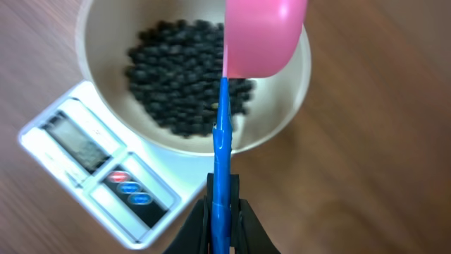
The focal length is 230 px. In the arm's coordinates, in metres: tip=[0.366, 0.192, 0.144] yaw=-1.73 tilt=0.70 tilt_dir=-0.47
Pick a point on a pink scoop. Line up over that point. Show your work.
Pink scoop: pixel (263, 21)
Where the gripper would land: (222, 210)
Error right in the picture ≈ 0.016 m
Error up in the picture ≈ 0.085 m
Picture right, in the arm's axes = (cos(yaw), sin(yaw)) = (cos(-1.73), sin(-1.73)) = (-0.159, -0.987)
Picture up, in the arm's axes = (-sin(yaw), cos(yaw)) = (0.987, -0.159)
Move = error right · picture right + error up · picture up = 0.016 · (-0.159, -0.987) + 0.085 · (0.987, -0.159) = (0.081, -0.029) m
Goal = tip + move = (0.366, 0.192) + (0.081, -0.029) = (0.447, 0.163) m
Distance to move = √(0.081² + (-0.029)²) = 0.086 m
Lined up to begin with (within 0.02 m)? 0.086 ≥ 0.02, so no
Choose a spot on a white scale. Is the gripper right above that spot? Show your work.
White scale: pixel (134, 182)
Where the gripper would land: (222, 210)
Error right in the picture ≈ -0.050 m
Error up in the picture ≈ 0.011 m
Picture right, in the arm's axes = (cos(yaw), sin(yaw)) = (cos(-1.73), sin(-1.73)) = (-0.159, -0.987)
Picture up, in the arm's axes = (-sin(yaw), cos(yaw)) = (0.987, -0.159)
Move = error right · picture right + error up · picture up = -0.050 · (-0.159, -0.987) + 0.011 · (0.987, -0.159) = (0.019, 0.048) m
Goal = tip + move = (0.366, 0.192) + (0.019, 0.048) = (0.385, 0.240) m
Distance to move = √(0.019² + 0.048²) = 0.052 m
Lined up (within 0.02 m)? 0.052 ≥ 0.02, so no
